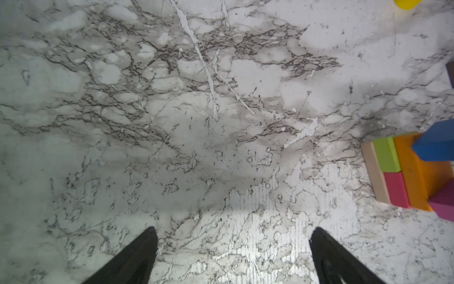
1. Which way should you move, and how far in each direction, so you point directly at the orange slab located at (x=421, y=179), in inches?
Right 5.9 in, up 0.4 in.
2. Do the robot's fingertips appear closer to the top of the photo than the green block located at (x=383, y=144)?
No.
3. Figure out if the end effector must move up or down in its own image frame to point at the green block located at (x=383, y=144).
Up.
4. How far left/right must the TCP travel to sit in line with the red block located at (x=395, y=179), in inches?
Right 5.8 in.
